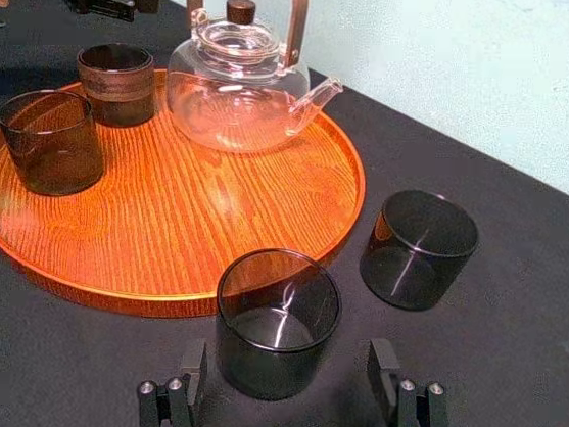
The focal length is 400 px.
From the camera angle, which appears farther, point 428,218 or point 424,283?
point 428,218

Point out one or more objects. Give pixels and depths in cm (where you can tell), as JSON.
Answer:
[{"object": "round orange-brown tray", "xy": [181, 215], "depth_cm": 32.3}, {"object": "clear teapot", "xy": [242, 96]}]

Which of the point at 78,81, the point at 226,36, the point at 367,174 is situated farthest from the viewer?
the point at 78,81

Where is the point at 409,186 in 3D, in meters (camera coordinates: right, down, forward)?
(0.122, -0.026, 0.400)

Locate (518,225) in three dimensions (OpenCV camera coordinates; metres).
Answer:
(0.217, 0.011, 0.376)

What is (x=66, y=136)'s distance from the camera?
0.291 m

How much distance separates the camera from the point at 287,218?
1.105ft

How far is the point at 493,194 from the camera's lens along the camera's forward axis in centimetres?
40.8

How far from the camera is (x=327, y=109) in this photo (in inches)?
19.73

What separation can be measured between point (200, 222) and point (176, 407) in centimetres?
19.0

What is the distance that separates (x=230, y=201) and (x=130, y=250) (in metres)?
0.094

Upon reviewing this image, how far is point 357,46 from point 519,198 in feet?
0.923

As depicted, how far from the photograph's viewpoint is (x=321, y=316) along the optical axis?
0.776 ft

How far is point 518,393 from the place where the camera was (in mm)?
247

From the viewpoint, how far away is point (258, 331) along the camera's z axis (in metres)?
0.254

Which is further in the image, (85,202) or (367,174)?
(367,174)

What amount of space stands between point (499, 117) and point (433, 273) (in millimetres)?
284

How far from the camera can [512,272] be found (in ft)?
1.078
